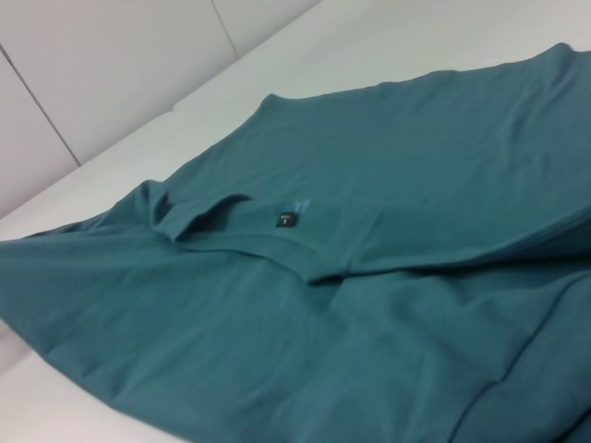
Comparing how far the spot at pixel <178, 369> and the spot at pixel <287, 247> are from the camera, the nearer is the spot at pixel <178, 369>.
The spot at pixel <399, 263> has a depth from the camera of 35.3 cm.
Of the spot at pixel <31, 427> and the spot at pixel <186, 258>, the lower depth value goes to the spot at pixel <31, 427>.
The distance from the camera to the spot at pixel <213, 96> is 93.3 cm.
